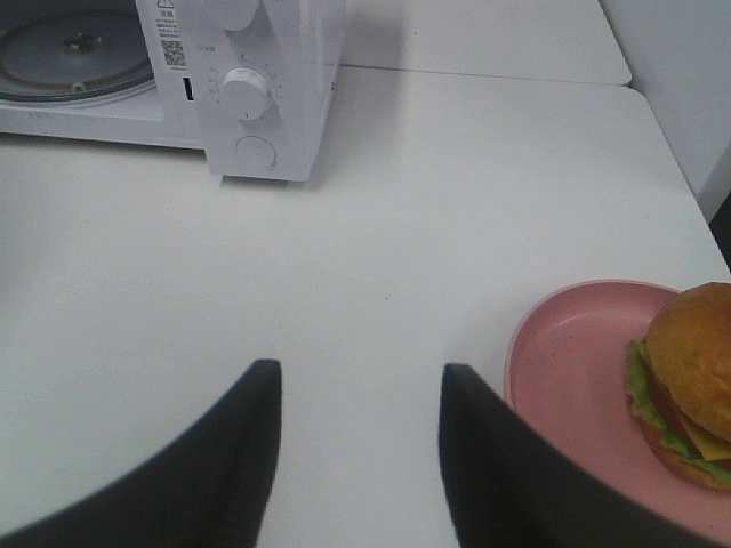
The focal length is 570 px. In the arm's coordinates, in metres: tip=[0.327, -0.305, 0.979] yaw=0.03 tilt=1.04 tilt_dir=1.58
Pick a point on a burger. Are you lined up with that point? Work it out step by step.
Burger: at (691, 383)
Going straight down, the gripper lands: below the picture
Error right in the picture ≈ 0.173 m
Error up in the picture ≈ 0.091 m
Picture right, in the arm's axes = (cos(yaw), sin(yaw)) = (cos(0.03), sin(0.03)) = (1.000, 0.030)
Picture up, in the arm's axes = (-sin(yaw), cos(yaw)) = (-0.030, 1.000)
Move = error right × picture right + error up × picture up = 0.173 × (1.000, 0.030) + 0.091 × (-0.030, 1.000) = (0.170, 0.096) m
New position = tip + move = (0.327, -0.305) + (0.170, 0.096) = (0.497, -0.209) m
Distance to move = √(0.170² + 0.096²) = 0.195 m
Lined up (within 0.02 m)? 0.195 ≥ 0.02, so no
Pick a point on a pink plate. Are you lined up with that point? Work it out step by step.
Pink plate: at (571, 365)
Going straight down, the gripper lands: below the picture
Error right in the picture ≈ 0.148 m
Error up in the picture ≈ 0.141 m
Picture right, in the arm's axes = (cos(yaw), sin(yaw)) = (cos(0.03), sin(0.03)) = (1.000, 0.030)
Picture up, in the arm's axes = (-sin(yaw), cos(yaw)) = (-0.030, 1.000)
Move = error right × picture right + error up × picture up = 0.148 × (1.000, 0.030) + 0.141 × (-0.030, 1.000) = (0.144, 0.145) m
New position = tip + move = (0.327, -0.305) + (0.144, 0.145) = (0.471, -0.160) m
Distance to move = √(0.144² + 0.145²) = 0.204 m
Lined up (within 0.02 m)? 0.204 ≥ 0.02, so no
